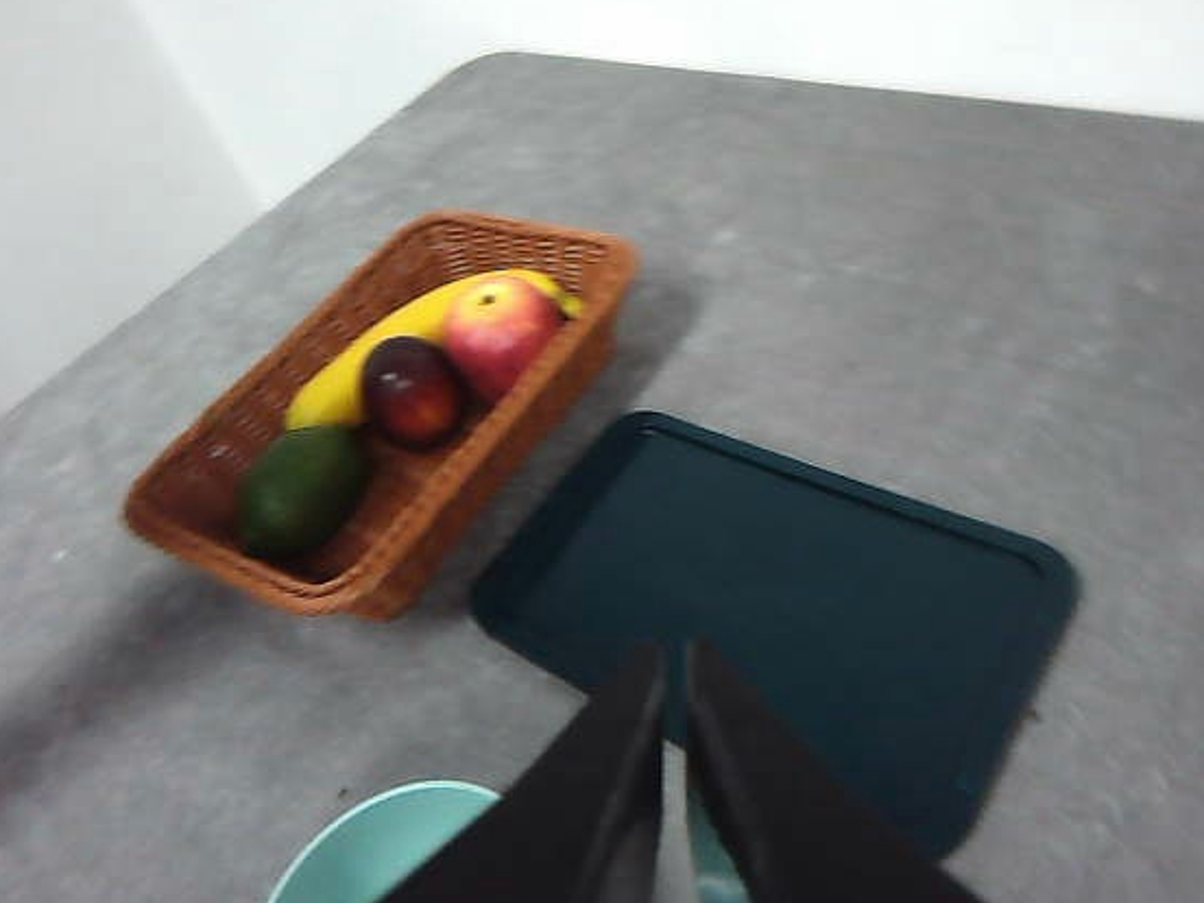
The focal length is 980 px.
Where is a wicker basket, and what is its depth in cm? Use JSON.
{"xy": [422, 500], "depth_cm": 50.0}
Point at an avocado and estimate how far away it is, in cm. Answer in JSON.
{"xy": [306, 483], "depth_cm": 55.2}
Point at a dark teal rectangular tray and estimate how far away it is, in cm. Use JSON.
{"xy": [897, 624], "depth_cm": 45.7}
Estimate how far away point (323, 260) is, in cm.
81.2
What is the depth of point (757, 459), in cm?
54.4
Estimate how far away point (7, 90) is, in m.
1.06
